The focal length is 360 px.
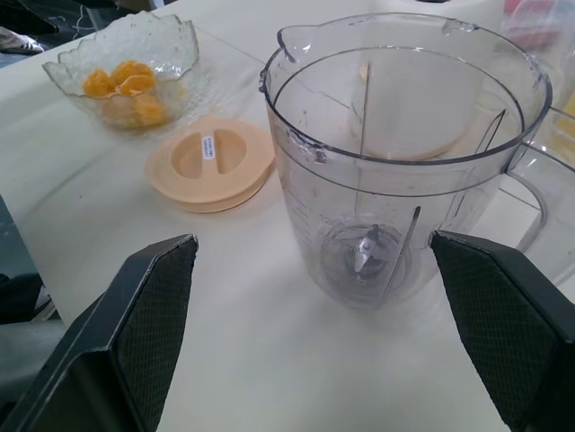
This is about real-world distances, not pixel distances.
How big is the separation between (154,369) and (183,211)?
0.285 meters

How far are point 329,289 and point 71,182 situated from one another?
0.302 meters

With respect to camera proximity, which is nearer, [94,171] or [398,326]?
[398,326]

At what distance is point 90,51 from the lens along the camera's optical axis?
445 millimetres

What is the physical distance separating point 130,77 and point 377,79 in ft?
1.111

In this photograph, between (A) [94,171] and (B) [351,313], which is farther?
(A) [94,171]

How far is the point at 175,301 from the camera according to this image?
0.080m

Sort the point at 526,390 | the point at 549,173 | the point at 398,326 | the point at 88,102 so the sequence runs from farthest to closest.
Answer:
the point at 88,102 → the point at 398,326 → the point at 549,173 → the point at 526,390

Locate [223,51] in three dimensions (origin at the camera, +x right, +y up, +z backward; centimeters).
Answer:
(-9.1, 24.3, -53.1)

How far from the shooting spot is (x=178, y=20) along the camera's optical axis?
1.529ft

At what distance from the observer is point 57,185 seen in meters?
0.382

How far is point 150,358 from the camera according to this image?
6.6 centimetres

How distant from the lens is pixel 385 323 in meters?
0.253

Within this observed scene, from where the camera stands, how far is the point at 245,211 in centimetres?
33.5

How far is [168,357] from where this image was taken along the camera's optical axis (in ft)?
0.245

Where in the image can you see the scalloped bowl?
(172, 40)

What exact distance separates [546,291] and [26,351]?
18.96 inches

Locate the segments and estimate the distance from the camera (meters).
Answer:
(126,85), 0.429 meters

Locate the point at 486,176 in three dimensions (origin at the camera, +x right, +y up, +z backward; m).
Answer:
(0.071, 0.013, -0.124)
